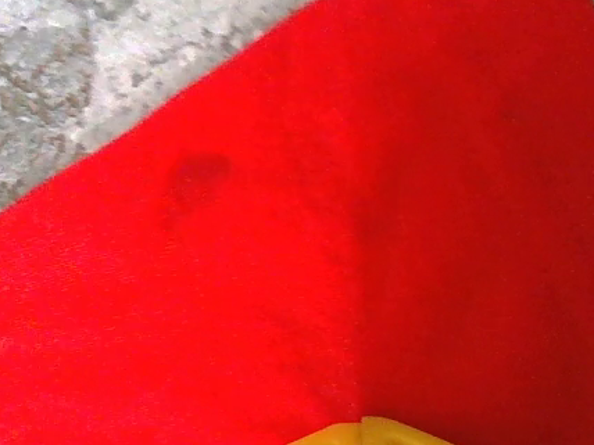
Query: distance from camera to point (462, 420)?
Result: 8.2 centimeters, roughly.
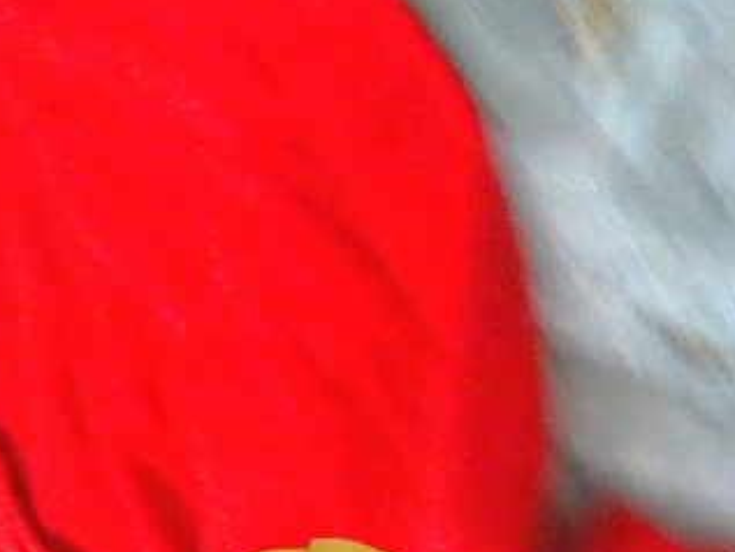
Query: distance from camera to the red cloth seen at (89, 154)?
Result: 22.2 centimeters, roughly.
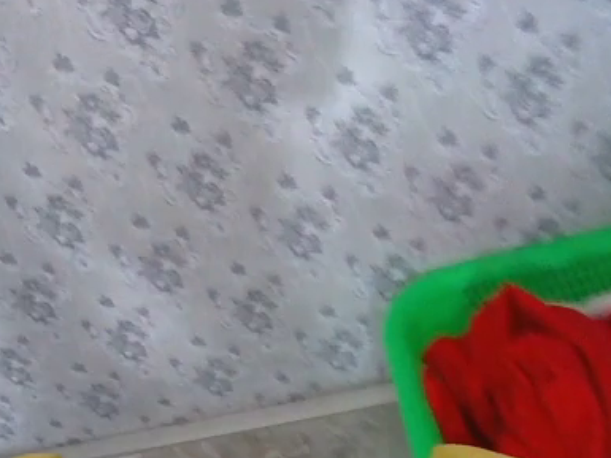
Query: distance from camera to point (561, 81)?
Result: 42.3 centimeters, roughly.
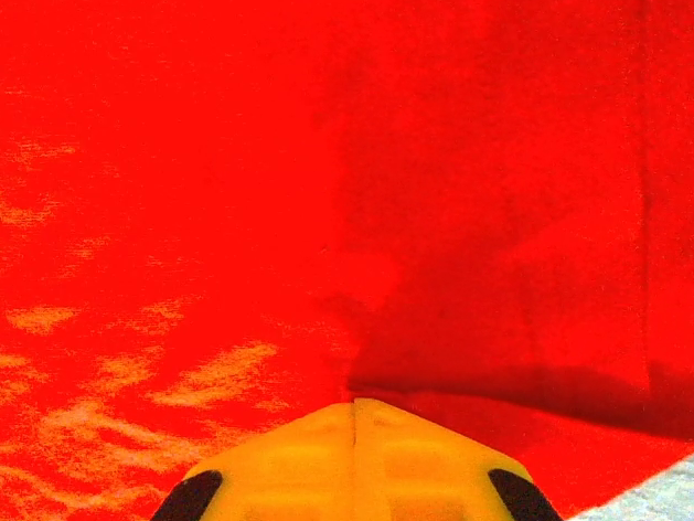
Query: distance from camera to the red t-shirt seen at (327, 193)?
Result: 7.7 centimeters, roughly.
